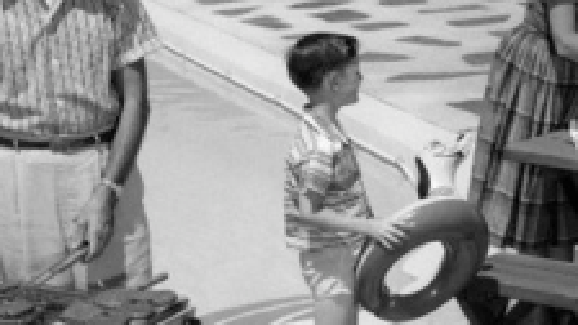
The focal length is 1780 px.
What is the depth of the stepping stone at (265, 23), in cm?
1333.6
